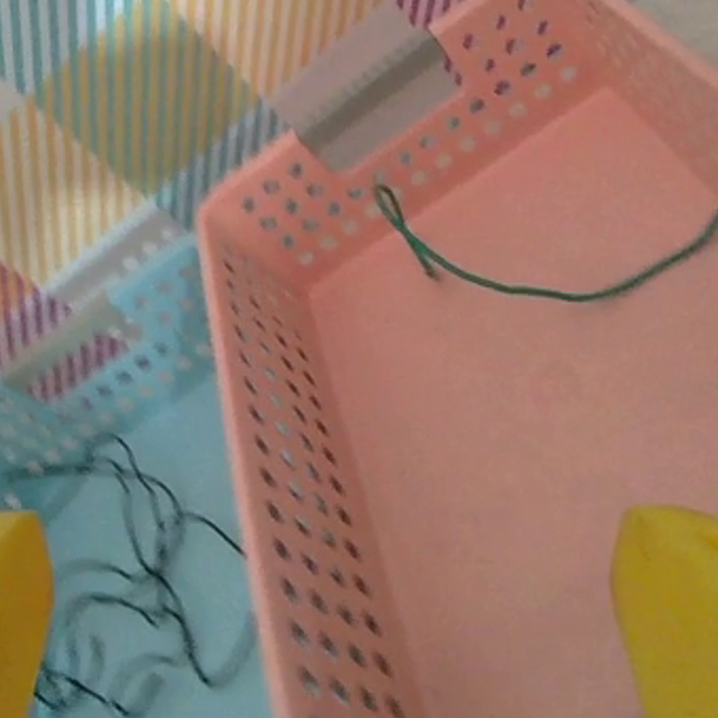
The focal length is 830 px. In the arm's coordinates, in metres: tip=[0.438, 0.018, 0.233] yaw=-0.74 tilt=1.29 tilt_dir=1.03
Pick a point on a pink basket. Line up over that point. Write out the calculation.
Pink basket: pixel (444, 442)
Where the gripper would land: below the image
Offset right in the image ~ -0.087 m
Offset up in the image ~ 0.141 m
Image right, in the arm's axes = (cos(yaw), sin(yaw)) = (cos(-0.74), sin(-0.74)) = (0.738, -0.674)
Image up, in the arm's axes = (-sin(yaw), cos(yaw)) = (0.674, 0.738)
Move = offset right * image right + offset up * image up = -0.087 * (0.738, -0.674) + 0.141 * (0.674, 0.738) = (0.031, 0.163) m
Goal = tip + move = (0.438, 0.018) + (0.031, 0.163) = (0.469, 0.181) m
Length of the move = sqrt(0.031**2 + 0.163**2) = 0.166 m
Lined up to begin with (within 0.02 m)? 0.166 >= 0.02, so no
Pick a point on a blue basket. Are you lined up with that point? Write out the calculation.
Blue basket: pixel (153, 393)
Where the gripper would land: below the image
Offset right in the image ~ -0.253 m
Offset up in the image ~ 0.220 m
Image right, in the arm's axes = (cos(yaw), sin(yaw)) = (cos(-0.74), sin(-0.74)) = (0.738, -0.674)
Image up, in the arm's axes = (-sin(yaw), cos(yaw)) = (0.674, 0.738)
Move = offset right * image right + offset up * image up = -0.253 * (0.738, -0.674) + 0.220 * (0.674, 0.738) = (-0.038, 0.333) m
Goal = tip + move = (0.438, 0.018) + (-0.038, 0.333) = (0.400, 0.351) m
Length of the move = sqrt((-0.038)**2 + 0.333**2) = 0.335 m
Lined up (within 0.02 m)? 0.335 >= 0.02, so no
